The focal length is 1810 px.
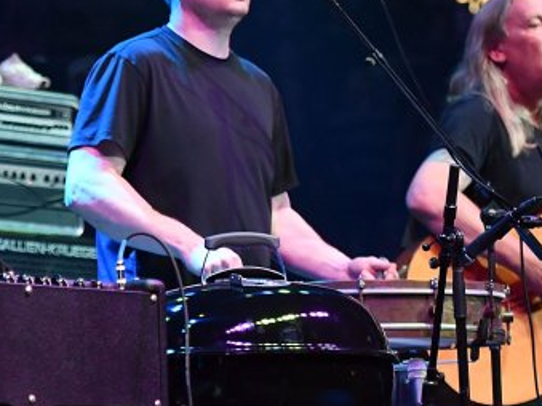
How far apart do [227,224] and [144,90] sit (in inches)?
17.2

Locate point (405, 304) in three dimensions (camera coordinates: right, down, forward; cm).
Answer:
(34, 26, 468)

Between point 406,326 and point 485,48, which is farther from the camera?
point 485,48

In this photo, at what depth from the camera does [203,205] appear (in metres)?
4.90

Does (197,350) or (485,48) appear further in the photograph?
(485,48)

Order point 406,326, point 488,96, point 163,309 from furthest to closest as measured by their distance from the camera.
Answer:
point 488,96
point 406,326
point 163,309

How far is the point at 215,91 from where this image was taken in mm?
5100

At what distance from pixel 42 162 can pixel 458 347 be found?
2.82 meters

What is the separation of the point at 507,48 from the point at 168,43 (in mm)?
1334

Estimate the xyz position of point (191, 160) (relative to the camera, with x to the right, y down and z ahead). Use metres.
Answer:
(-0.22, -0.12, 4.93)

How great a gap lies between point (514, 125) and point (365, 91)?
357cm

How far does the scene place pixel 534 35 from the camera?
5.89m

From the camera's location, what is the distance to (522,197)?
18.7 feet

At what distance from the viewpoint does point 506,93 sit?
19.3 ft

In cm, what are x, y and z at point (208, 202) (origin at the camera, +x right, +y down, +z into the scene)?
(-17, 0, 491)

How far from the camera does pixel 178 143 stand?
16.2 feet

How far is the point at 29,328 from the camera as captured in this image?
10.5 feet

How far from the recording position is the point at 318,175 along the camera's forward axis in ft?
29.5

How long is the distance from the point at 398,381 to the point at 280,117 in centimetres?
177

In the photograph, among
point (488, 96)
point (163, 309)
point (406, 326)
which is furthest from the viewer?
point (488, 96)

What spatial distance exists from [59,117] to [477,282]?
2231mm

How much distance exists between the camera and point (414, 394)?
18.7 feet

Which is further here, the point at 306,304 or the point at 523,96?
the point at 523,96
